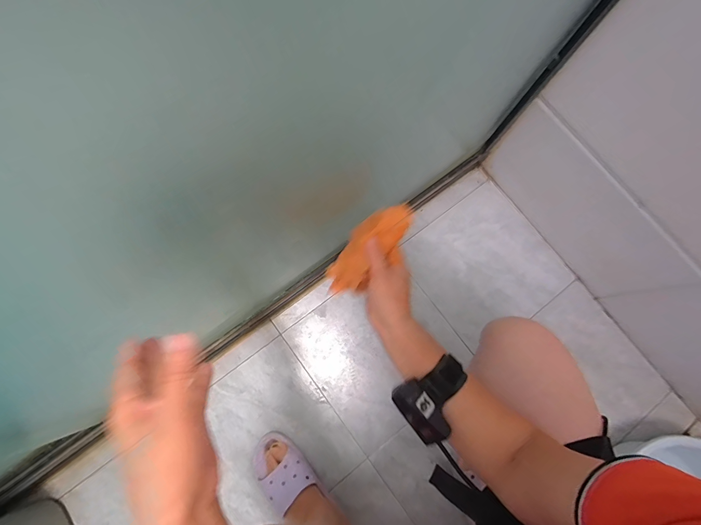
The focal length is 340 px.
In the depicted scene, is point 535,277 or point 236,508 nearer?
point 236,508

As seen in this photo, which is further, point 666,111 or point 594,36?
point 594,36

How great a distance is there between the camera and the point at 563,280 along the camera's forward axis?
2.447 feet

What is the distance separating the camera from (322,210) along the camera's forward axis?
0.780 meters

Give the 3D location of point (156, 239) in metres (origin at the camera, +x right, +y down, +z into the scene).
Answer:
(-0.426, -0.051, 0.738)

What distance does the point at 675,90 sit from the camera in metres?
0.338

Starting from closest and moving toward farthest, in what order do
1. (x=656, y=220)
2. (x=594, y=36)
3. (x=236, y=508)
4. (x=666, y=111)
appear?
(x=666, y=111) → (x=594, y=36) → (x=656, y=220) → (x=236, y=508)

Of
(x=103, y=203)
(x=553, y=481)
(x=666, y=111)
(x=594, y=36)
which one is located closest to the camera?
(x=553, y=481)

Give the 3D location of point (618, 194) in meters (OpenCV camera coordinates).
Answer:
(0.431, -0.110, 0.541)

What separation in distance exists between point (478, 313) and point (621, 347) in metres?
0.328

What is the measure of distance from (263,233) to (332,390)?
1.286ft

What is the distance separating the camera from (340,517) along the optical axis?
0.611 metres

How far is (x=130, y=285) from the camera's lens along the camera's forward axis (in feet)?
2.322

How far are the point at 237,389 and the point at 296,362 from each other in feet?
0.425

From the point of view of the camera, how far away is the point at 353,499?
2.152ft

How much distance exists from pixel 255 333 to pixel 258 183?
34.3cm

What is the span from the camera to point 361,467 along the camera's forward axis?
66.0 cm

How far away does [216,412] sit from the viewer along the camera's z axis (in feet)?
2.188

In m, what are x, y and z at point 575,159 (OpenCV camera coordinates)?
(0.377, -0.174, 0.563)

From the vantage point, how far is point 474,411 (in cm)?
36.7

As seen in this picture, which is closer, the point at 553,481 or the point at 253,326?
the point at 553,481

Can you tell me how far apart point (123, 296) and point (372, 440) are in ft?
1.935

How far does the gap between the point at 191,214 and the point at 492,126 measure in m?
0.669
